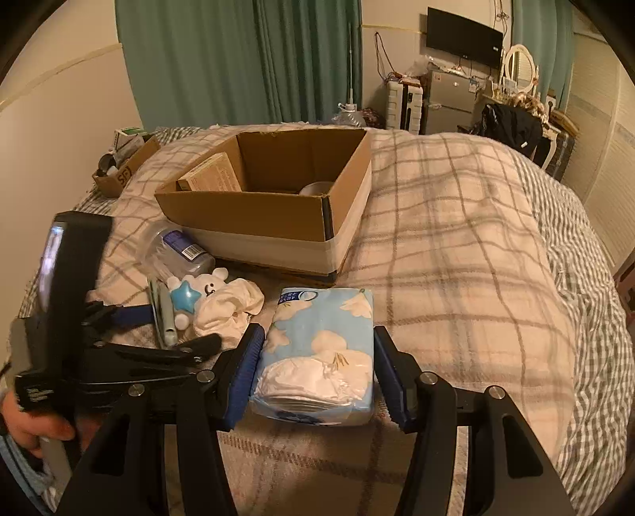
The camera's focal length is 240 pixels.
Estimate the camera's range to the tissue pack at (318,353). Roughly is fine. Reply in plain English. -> In camera coordinates, the tissue pack at (318,353) has a depth of 10 centimetres.
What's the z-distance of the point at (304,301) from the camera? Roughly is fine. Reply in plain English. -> From the viewpoint of this photo, the point at (304,301) is 12 centimetres away.
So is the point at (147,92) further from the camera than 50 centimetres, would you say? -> Yes.
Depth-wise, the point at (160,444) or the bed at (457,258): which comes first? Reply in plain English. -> Between the point at (160,444) and the bed at (457,258), the lens is nearest to the point at (160,444).
